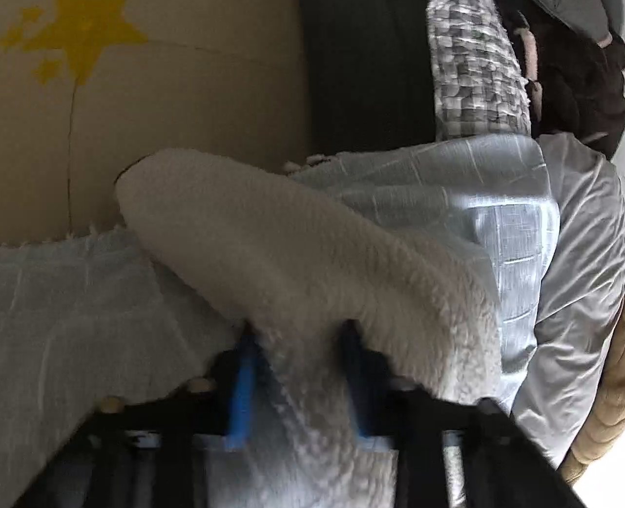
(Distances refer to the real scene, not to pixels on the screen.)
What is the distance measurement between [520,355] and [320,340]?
1.140 feet

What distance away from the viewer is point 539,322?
0.41 metres

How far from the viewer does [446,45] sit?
0.959 ft

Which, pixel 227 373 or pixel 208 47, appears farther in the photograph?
pixel 208 47

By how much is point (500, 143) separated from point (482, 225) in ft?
0.37

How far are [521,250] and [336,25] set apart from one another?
46.9 cm

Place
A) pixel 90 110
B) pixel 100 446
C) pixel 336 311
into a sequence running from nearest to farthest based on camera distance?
pixel 100 446 < pixel 336 311 < pixel 90 110

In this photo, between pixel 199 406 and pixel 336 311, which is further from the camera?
pixel 336 311

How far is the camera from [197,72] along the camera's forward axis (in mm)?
377

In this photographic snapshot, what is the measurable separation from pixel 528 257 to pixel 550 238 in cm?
7.4

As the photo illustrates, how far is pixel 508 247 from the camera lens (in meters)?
0.28

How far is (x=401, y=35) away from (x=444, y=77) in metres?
0.11

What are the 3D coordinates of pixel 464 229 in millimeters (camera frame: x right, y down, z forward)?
(149, -23, 266)

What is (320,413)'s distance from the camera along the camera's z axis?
3.89 inches

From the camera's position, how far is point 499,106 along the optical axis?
28.9 cm

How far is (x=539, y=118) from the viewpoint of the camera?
38.6 centimetres

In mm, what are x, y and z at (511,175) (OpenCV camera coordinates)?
(227, -88, 278)

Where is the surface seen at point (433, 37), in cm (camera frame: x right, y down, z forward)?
(16.5, -28.7, 30.0)

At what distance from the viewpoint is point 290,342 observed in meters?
0.11

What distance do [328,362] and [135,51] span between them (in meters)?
0.47

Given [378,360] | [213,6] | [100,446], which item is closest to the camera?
[100,446]

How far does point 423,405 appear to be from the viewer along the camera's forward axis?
2.83 inches

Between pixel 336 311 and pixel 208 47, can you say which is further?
pixel 208 47
